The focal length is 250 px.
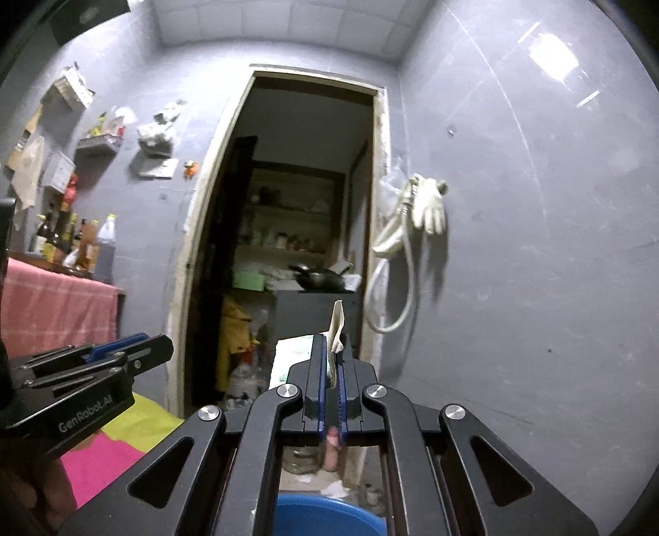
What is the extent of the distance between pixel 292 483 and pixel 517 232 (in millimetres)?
1178

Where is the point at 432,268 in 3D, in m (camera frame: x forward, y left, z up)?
(0.775, -0.343, 0.021)

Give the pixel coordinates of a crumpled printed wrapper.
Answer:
(336, 330)

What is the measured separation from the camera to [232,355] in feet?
5.458

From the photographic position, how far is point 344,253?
2090mm

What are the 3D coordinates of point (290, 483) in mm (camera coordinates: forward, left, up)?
(793, 152, -877)

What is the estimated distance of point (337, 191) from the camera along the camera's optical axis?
2278 mm

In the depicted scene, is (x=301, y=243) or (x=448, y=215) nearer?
(x=448, y=215)

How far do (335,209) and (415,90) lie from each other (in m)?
1.390

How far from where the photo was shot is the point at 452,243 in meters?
0.674

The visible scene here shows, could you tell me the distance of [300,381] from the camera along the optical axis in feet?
0.286

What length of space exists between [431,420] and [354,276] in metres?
1.536

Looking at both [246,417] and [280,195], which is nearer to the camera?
[246,417]

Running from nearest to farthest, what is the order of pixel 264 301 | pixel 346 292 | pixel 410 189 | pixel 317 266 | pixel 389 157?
pixel 410 189
pixel 389 157
pixel 346 292
pixel 264 301
pixel 317 266

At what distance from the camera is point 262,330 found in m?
1.755

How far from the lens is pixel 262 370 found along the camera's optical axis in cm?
164.0

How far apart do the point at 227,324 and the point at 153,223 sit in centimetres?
103.5

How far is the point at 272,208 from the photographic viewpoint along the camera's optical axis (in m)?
2.192
